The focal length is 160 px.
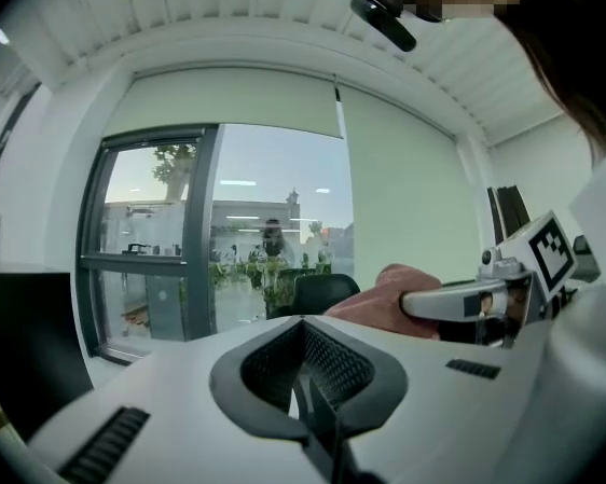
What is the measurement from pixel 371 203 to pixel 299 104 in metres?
0.85

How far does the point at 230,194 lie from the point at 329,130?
0.77m

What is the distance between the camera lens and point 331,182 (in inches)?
37.85

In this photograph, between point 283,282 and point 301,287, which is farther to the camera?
point 283,282

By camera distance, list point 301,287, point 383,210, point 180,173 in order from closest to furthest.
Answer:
1. point 301,287
2. point 180,173
3. point 383,210

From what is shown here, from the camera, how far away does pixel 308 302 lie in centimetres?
68.2

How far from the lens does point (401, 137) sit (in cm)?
114.8

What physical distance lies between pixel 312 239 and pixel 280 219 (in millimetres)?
214

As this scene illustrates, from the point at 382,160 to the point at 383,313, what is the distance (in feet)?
4.01

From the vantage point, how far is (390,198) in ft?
3.39

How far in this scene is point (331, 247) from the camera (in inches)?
37.41

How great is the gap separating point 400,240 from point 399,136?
930 mm

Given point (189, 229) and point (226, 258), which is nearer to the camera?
point (189, 229)

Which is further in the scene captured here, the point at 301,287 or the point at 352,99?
the point at 352,99

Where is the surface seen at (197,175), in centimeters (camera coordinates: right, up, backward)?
(-58.5, 37.1, -76.9)

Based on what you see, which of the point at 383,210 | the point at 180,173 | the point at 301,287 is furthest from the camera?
the point at 383,210

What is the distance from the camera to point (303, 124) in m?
0.91

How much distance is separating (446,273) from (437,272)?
0.17 m

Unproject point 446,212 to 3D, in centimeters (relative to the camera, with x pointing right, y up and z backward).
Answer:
(134.5, 26.2, -122.4)

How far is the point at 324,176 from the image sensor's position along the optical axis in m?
0.96

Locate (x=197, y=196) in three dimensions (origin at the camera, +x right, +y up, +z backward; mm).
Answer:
(-564, 242, -763)

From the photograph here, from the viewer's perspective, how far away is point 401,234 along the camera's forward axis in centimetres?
103.5

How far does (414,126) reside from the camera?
48.56 inches
